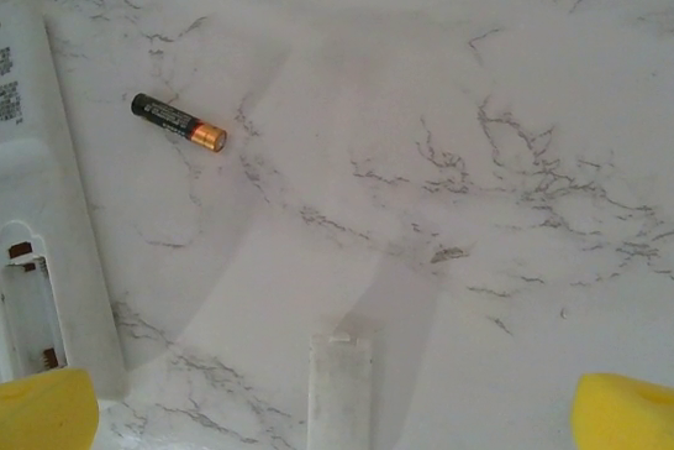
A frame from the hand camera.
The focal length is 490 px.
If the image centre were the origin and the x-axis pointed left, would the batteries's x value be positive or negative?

positive

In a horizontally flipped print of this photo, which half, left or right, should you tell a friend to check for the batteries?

right

